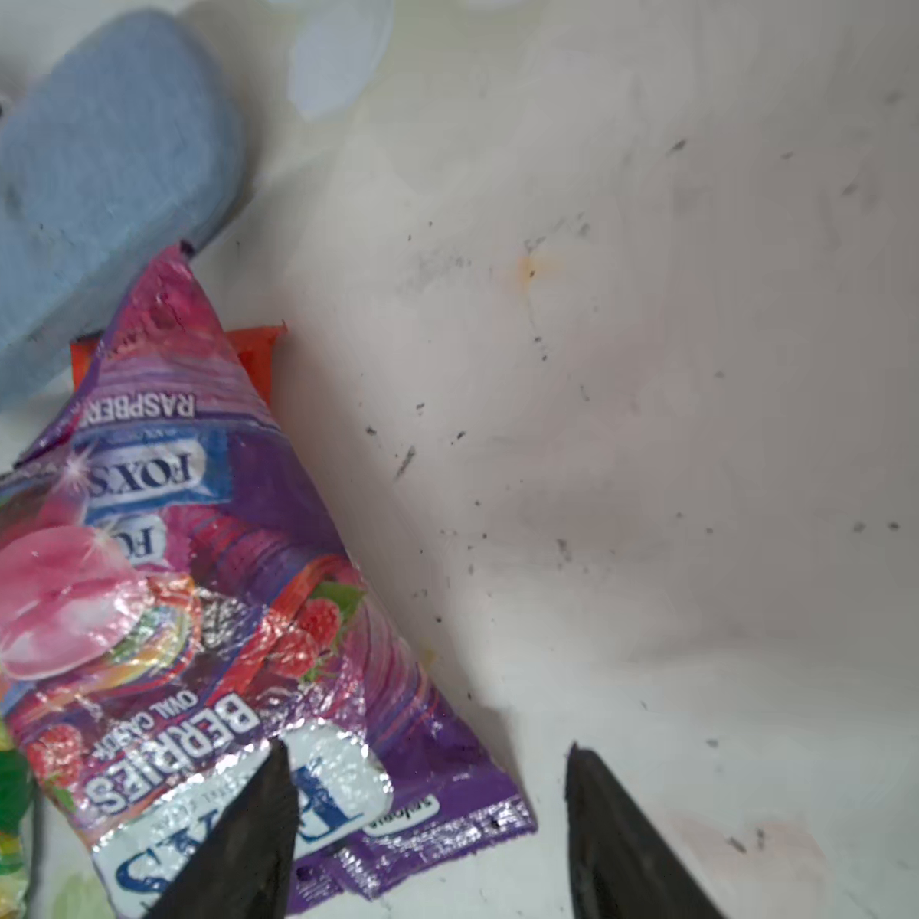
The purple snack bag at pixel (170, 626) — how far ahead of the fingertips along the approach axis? 3.6 centimeters
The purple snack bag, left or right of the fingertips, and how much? 6.1 centimeters left
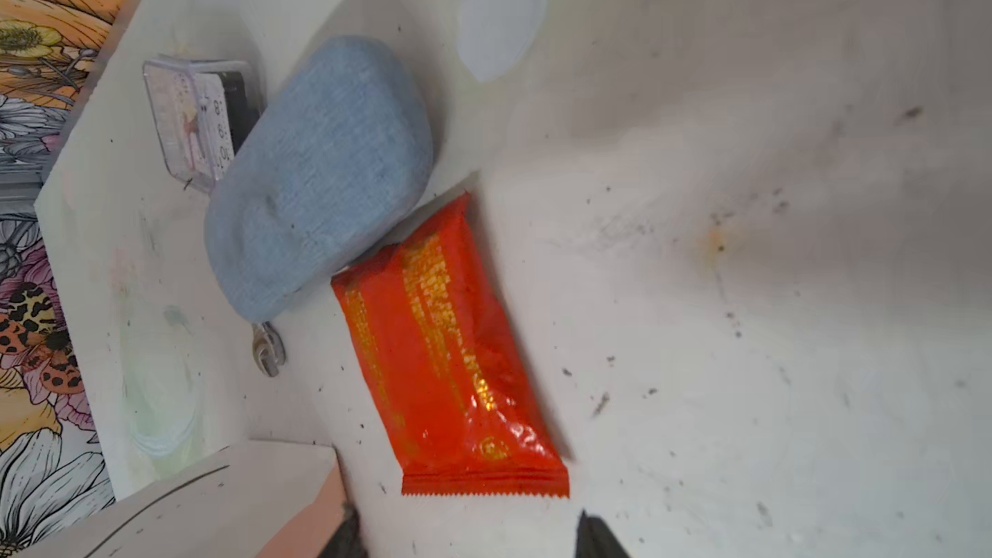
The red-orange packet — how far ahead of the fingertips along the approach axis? 8.0 centimeters
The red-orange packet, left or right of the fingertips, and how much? 1.2 centimeters left
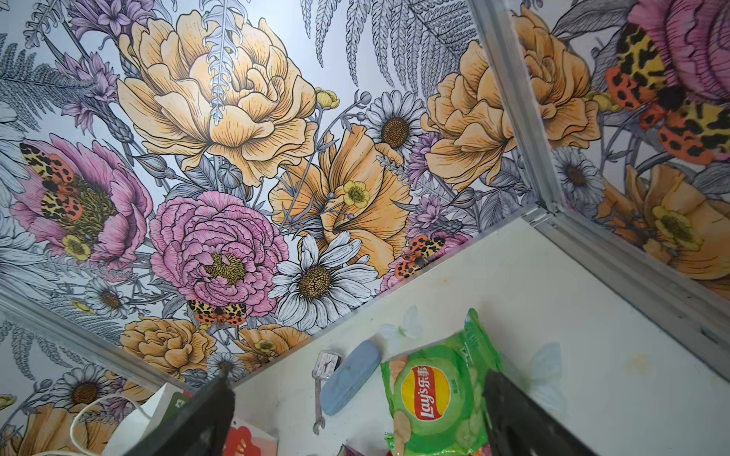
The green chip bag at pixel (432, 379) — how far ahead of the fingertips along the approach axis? 21.0 centimeters
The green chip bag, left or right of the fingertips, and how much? 12.2 centimeters right
